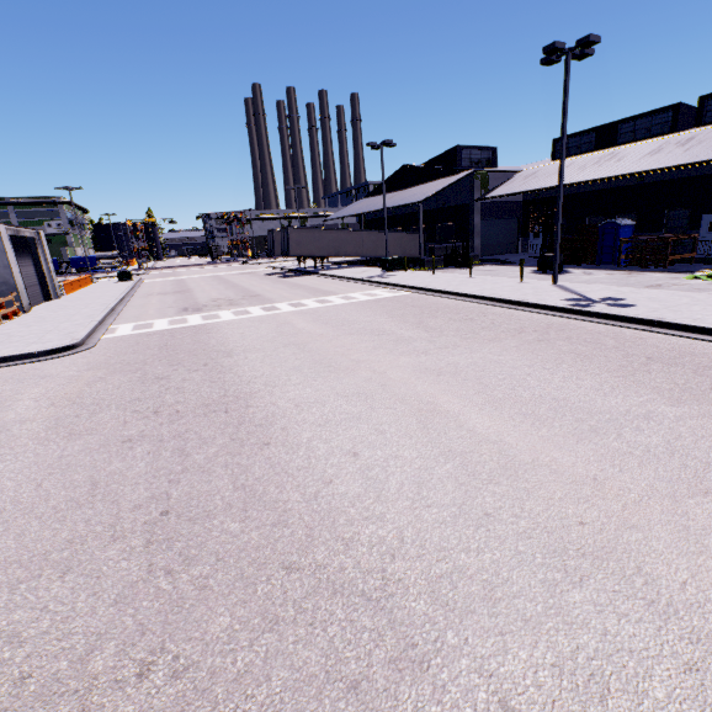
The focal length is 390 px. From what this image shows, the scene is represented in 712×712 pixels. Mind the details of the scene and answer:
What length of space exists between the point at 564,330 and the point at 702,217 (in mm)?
23035

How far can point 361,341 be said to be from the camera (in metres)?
12.2

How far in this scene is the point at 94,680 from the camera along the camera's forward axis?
3128 millimetres

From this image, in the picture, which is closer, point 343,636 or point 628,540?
point 343,636

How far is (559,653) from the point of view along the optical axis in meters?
2.94

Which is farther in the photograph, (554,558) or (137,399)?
(137,399)

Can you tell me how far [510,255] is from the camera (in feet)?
119

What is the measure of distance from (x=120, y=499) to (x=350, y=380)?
16.1ft

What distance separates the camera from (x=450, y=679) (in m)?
2.86

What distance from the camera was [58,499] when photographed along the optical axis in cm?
549

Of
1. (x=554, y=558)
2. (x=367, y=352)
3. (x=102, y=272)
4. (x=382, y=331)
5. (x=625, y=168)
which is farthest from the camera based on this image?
(x=102, y=272)

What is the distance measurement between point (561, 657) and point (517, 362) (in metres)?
7.01

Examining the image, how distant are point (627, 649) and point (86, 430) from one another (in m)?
8.49

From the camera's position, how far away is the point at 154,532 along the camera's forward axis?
15.3 ft

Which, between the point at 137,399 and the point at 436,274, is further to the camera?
the point at 436,274

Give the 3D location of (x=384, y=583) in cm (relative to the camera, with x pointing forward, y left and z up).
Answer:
(370, -28, -211)

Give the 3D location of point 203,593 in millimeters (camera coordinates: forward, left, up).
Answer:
(3797, 1420, -2222)

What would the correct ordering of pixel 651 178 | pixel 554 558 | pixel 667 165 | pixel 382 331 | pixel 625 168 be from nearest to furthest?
1. pixel 554 558
2. pixel 382 331
3. pixel 667 165
4. pixel 625 168
5. pixel 651 178

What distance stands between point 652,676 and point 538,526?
1.52 m

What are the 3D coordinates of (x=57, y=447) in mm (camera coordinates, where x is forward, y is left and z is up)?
(6990, 5105, -1565)

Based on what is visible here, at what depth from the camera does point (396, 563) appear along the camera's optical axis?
12.8 ft

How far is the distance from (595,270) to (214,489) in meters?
26.2

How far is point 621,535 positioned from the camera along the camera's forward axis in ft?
13.0
